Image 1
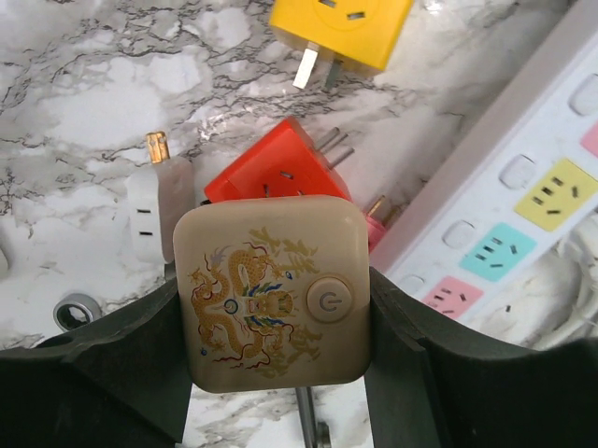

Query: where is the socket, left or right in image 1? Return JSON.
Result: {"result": "right"}
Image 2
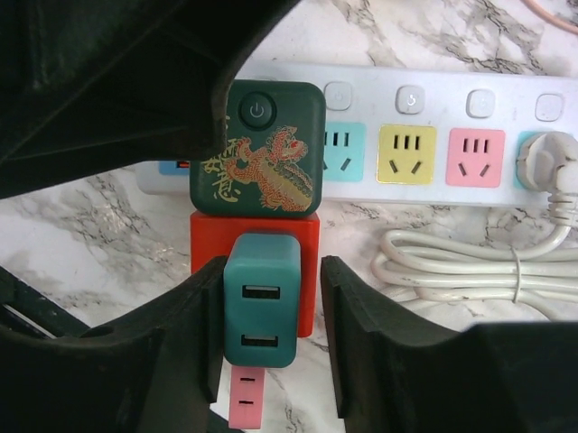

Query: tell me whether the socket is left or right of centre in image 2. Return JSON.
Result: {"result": "right"}
